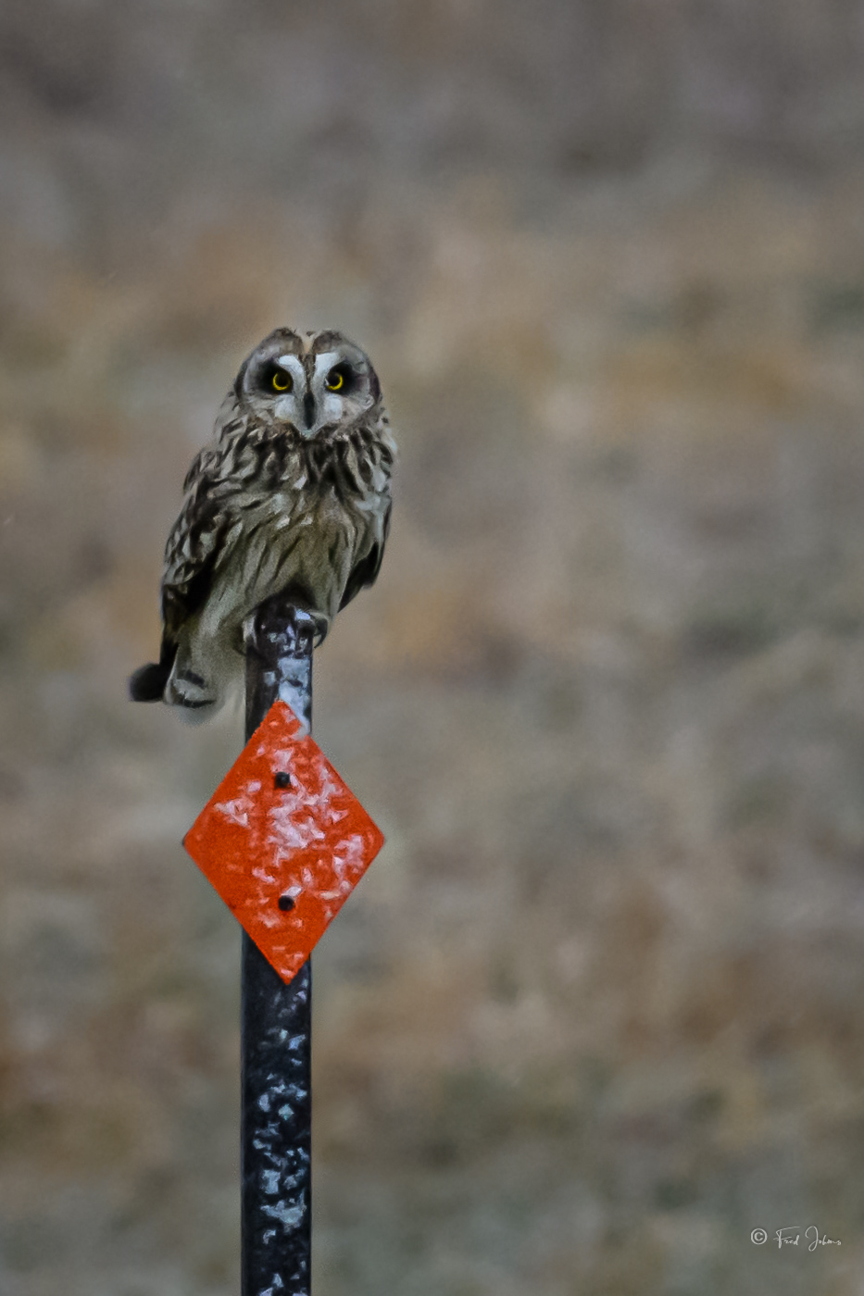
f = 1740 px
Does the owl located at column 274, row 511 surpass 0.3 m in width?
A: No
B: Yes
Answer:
A: No
